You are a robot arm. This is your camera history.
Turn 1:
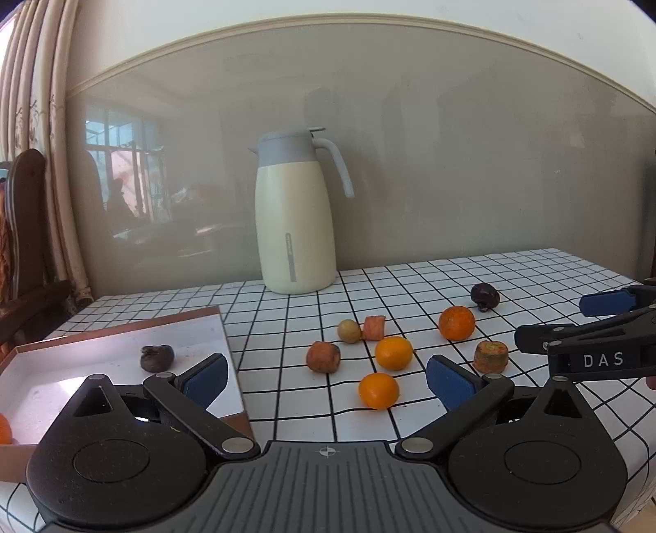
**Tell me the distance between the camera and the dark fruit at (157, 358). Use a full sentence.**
Looking through the camera, the dark fruit at (157, 358) is about 29.2 centimetres away.

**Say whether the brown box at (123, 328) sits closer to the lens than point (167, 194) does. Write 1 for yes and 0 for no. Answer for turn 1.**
1

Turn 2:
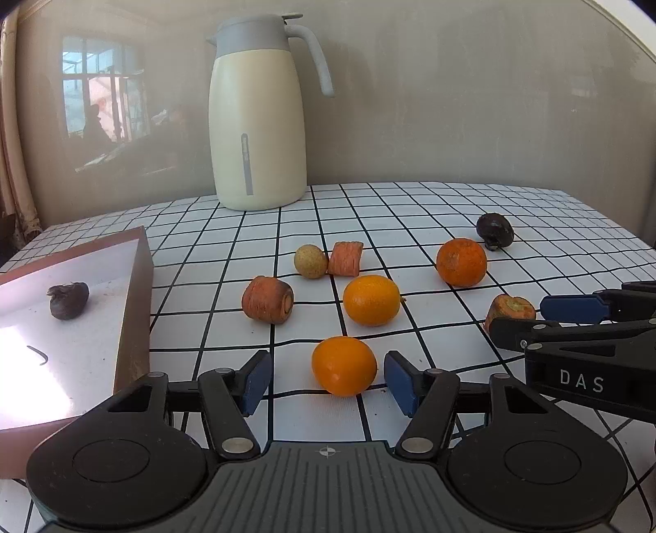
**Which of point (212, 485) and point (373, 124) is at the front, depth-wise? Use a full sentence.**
Measured from the camera, the closer of point (212, 485) and point (373, 124) is point (212, 485).

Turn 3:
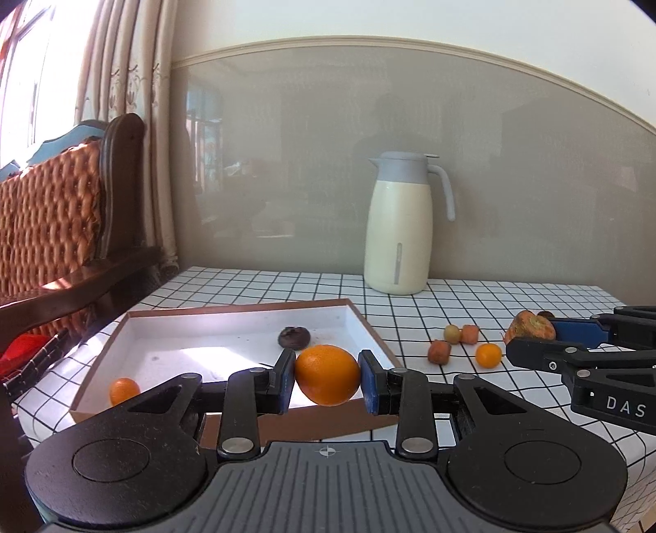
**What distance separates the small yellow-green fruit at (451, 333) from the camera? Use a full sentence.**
The small yellow-green fruit at (451, 333) sits 40.9 centimetres from the camera.

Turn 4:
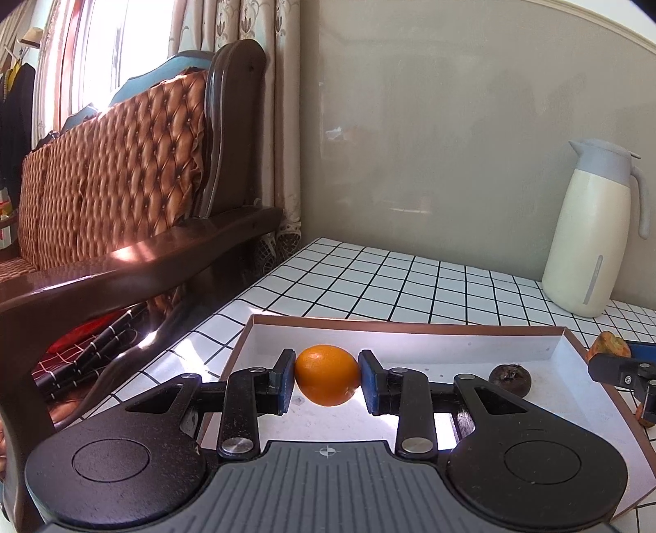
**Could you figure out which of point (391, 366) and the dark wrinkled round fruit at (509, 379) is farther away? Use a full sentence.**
Of point (391, 366) and the dark wrinkled round fruit at (509, 379), the one with the larger depth is point (391, 366).

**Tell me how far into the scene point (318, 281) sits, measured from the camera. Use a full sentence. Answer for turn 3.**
Point (318, 281) appears at a camera distance of 64.7 centimetres.

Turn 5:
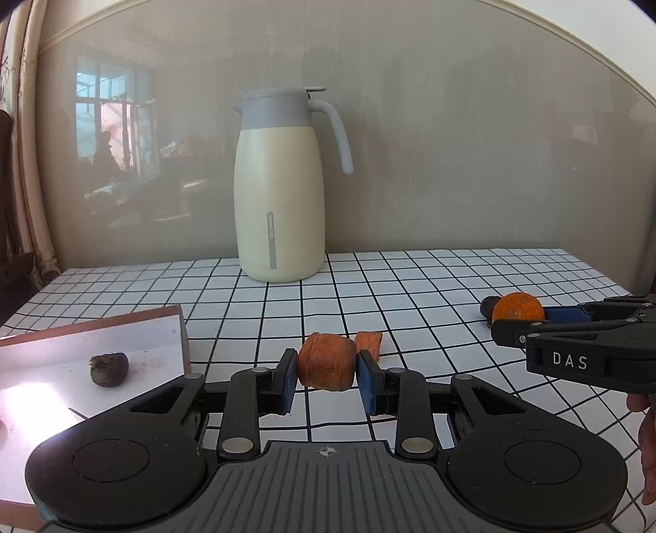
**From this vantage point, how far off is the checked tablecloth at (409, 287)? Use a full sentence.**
The distance from the camera to the checked tablecloth at (409, 287) is 41.9 centimetres.

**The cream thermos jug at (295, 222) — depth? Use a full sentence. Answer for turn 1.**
The camera depth at the cream thermos jug at (295, 222) is 47.0 centimetres.

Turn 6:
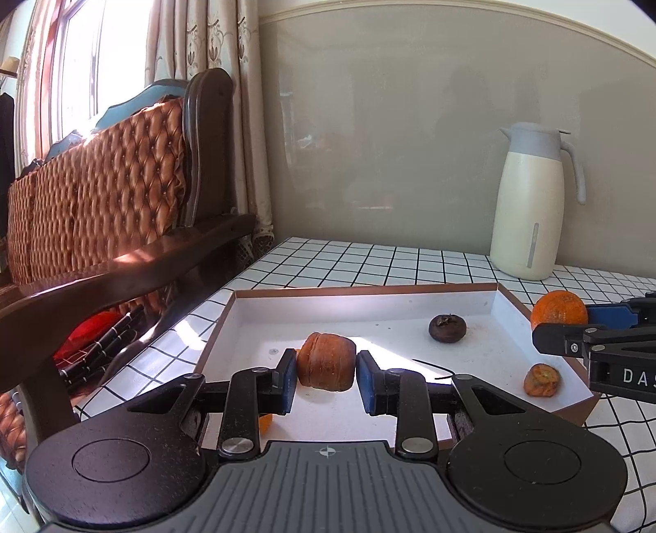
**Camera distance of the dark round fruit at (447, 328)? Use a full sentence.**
The depth of the dark round fruit at (447, 328) is 30.9 centimetres.

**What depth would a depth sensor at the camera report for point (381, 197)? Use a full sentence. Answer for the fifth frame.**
In camera coordinates, point (381, 197) has a depth of 52.9 centimetres.

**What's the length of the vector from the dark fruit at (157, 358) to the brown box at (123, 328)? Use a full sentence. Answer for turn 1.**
The actual distance between the dark fruit at (157, 358) and the brown box at (123, 328) is close to 7.8 centimetres.

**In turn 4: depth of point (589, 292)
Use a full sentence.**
Relative to the camera, point (589, 292) sits at a depth of 33.3 centimetres.

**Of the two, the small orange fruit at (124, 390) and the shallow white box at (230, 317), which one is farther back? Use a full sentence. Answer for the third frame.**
When the small orange fruit at (124, 390) and the shallow white box at (230, 317) are compared by camera distance, the farther is the shallow white box.

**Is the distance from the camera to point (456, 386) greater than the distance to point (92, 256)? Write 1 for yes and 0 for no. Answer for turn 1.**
0

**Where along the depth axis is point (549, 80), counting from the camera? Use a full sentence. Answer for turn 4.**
The distance between the lens and point (549, 80) is 33.9 centimetres.

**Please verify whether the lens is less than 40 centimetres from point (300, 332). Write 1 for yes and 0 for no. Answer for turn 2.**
1

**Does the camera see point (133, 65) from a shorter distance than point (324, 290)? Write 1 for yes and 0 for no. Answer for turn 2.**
0

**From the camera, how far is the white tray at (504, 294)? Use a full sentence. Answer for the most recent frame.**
From where the picture was taken, the white tray at (504, 294) is about 33.3 centimetres away.

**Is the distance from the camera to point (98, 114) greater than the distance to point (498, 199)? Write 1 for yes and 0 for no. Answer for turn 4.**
1

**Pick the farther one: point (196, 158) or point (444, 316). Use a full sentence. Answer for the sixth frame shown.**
For point (196, 158) versus point (444, 316), the deeper object is point (196, 158).

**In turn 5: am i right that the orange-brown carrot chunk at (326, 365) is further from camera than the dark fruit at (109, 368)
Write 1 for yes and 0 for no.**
0

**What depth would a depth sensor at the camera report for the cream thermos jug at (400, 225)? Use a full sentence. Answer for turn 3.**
The picture puts the cream thermos jug at (400, 225) at a depth of 53.9 centimetres.

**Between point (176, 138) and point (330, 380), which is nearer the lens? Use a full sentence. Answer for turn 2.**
In the depth comparison of point (330, 380) and point (176, 138), the closer one is point (330, 380).

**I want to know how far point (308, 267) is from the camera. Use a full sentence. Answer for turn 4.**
Point (308, 267) is at a depth of 47.8 centimetres.

